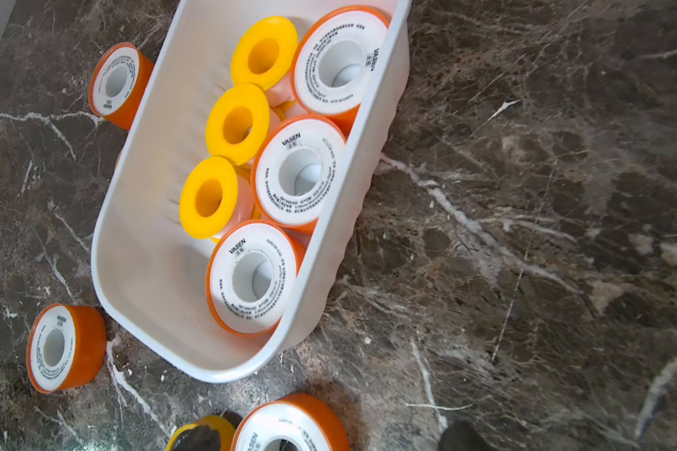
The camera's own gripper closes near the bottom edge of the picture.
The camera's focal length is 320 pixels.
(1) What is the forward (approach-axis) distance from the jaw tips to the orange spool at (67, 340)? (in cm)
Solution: 15.3 cm.
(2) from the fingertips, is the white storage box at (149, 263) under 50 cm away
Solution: Yes.
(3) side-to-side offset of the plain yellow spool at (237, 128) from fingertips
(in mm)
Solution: Left 73 mm.
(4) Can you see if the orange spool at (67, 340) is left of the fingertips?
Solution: Yes.
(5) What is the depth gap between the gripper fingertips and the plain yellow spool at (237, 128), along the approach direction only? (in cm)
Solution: 20.0 cm.
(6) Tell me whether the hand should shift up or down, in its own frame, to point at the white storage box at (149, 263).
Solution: Down.
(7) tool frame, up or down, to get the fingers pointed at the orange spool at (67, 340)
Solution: Down.
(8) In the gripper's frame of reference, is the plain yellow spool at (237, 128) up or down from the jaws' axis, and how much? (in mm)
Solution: Up 61 mm.
